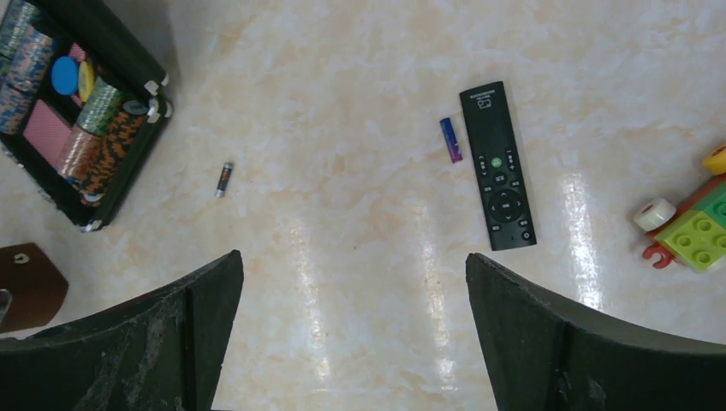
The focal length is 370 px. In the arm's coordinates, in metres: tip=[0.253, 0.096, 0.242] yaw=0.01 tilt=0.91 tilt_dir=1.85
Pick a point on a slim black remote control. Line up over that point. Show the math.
Slim black remote control: at (487, 119)
Where the gripper would land: (433, 228)
Gap right in the picture ~ 0.051 m
Gap up in the picture ~ 0.101 m
Picture right, in the arm's axes = (cos(yaw), sin(yaw)) = (cos(0.01), sin(0.01)) = (1.000, 0.010)
Picture up, in the arm's axes = (-sin(yaw), cos(yaw)) = (-0.010, 1.000)
Move = gap right * picture right + gap up * picture up = 0.051 * (1.000, 0.010) + 0.101 * (-0.010, 1.000) = (0.050, 0.102) m
New position = tip + move = (0.253, 0.096) + (0.050, 0.102) = (0.303, 0.198) m
Length of the move = sqrt(0.050**2 + 0.102**2) = 0.114 m
Lined up already (within 0.02 m)? 0.114 >= 0.02, so no
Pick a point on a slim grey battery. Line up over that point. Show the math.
Slim grey battery: at (228, 167)
Where the gripper would land: (433, 228)
Gap right in the picture ~ -0.240 m
Gap up in the picture ~ 0.067 m
Picture right, in the arm's axes = (cos(yaw), sin(yaw)) = (cos(0.01), sin(0.01)) = (1.000, 0.010)
Picture up, in the arm's axes = (-sin(yaw), cos(yaw)) = (-0.010, 1.000)
Move = gap right * picture right + gap up * picture up = -0.240 * (1.000, 0.010) + 0.067 * (-0.010, 1.000) = (-0.241, 0.065) m
New position = tip + move = (0.253, 0.096) + (-0.241, 0.065) = (0.012, 0.161) m
Length of the move = sqrt((-0.241)**2 + 0.065**2) = 0.250 m
Lined up already (within 0.02 m)? 0.250 >= 0.02, so no
